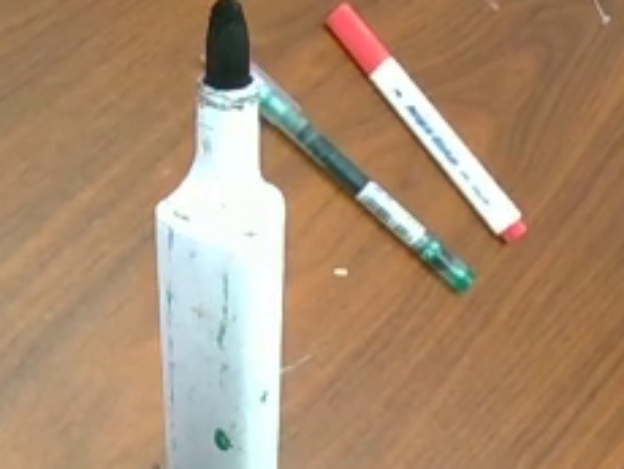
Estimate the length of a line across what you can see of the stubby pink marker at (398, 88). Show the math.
Physical span ≈ 12.2 cm
Edges: (334, 9), (518, 236)
Apparent span = sqrt((518 - 334)^2 + (236 - 9)^2) = 292 px
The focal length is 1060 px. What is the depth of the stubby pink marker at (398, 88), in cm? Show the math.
Distance from the camera = focal length * physical span / apparent span = 1060 * 12.2 / 292 = 44.3 cm
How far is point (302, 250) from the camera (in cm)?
41.2
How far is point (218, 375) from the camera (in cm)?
10.8
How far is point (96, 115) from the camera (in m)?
0.40
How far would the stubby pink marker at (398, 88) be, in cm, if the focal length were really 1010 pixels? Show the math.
Distance from the camera = focal length * physical span / apparent span = 1010 * 12.2 / 292 = 42.2 cm
